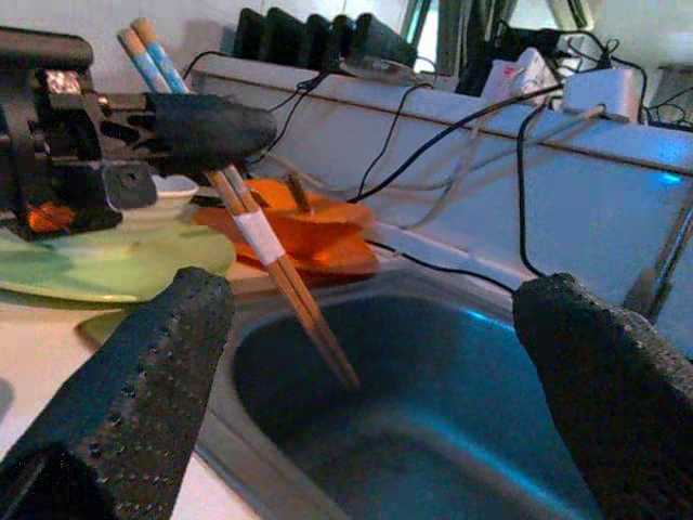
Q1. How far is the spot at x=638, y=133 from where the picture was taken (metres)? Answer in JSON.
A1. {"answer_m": 0.452}

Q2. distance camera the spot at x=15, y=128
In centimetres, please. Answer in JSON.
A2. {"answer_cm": 13.7}

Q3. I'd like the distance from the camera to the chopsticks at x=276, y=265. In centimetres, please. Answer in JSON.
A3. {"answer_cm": 24.9}

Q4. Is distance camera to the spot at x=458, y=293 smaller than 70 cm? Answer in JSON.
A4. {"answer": true}

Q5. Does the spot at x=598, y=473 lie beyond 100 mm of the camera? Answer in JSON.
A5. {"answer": false}

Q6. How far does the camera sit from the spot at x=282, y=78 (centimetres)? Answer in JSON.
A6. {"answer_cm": 77.2}

